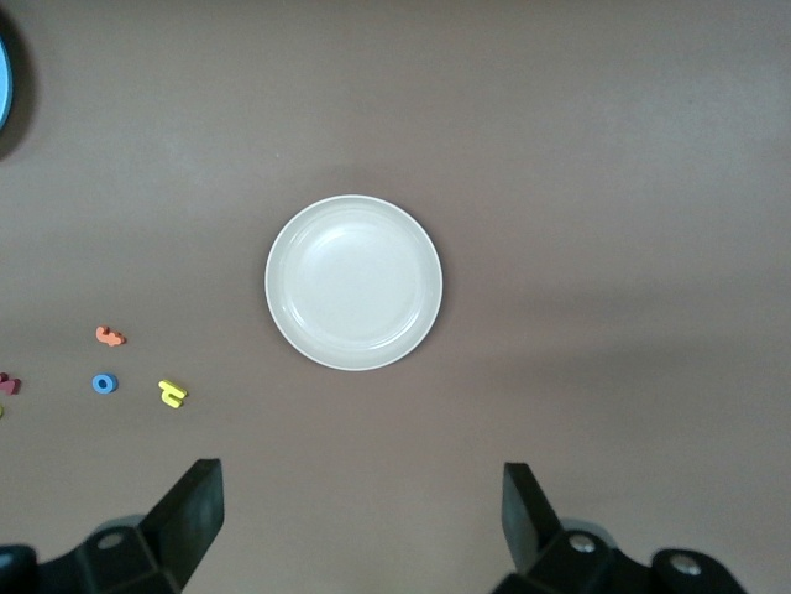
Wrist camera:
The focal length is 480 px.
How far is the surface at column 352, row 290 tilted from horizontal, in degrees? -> 1
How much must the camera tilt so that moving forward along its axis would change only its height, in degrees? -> 10
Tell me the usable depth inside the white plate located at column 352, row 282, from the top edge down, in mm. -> 20
